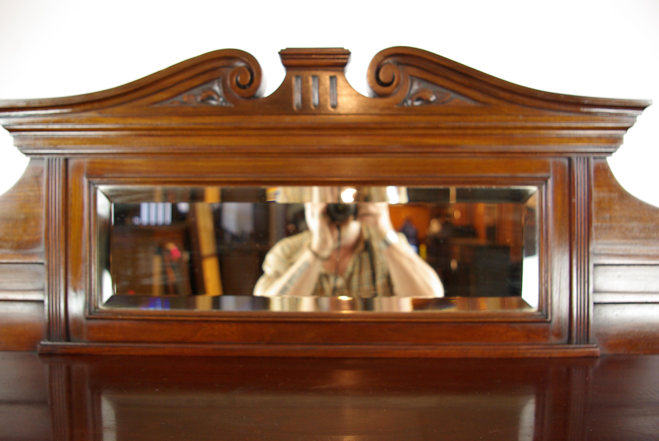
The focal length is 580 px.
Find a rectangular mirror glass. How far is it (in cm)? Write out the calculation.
Pixel: (317, 248)
Edges: (96, 248), (538, 248)
Size in the image = 538 − 96 = 442 px
Real size ≈ 61.7 cm
Distance = focal length × real size / size in the image = 580 × 61.7 / 442 = 81.0 cm
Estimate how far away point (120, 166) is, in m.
0.809
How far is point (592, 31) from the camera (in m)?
0.878
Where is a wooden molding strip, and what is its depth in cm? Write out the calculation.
Pixel: (327, 349)
Edges: (38, 349), (596, 349)
Size in the image = 596 − 38 = 558 px
Real size ≈ 76.1 cm
Distance = focal length × real size / size in the image = 580 × 76.1 / 558 = 79.1 cm
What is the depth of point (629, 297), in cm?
80.0
